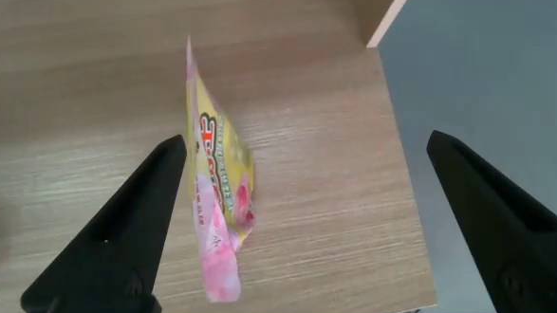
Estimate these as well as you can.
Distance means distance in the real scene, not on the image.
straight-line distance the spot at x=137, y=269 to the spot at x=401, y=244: 14.7in.
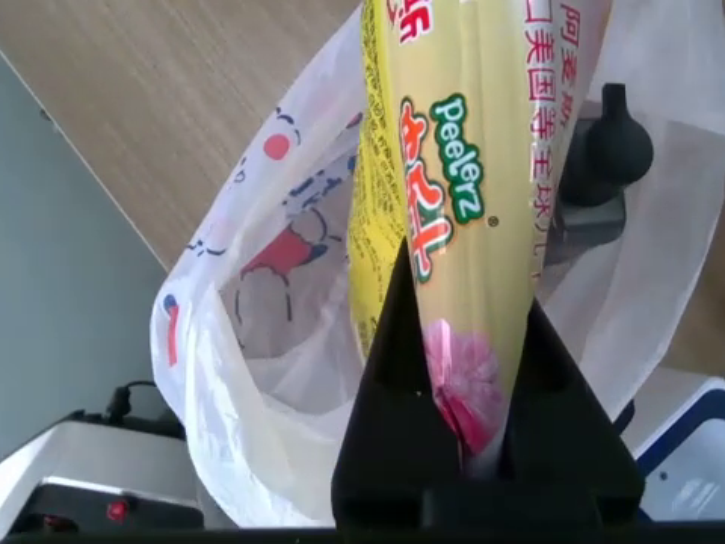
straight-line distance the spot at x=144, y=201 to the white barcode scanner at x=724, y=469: 14.4in.
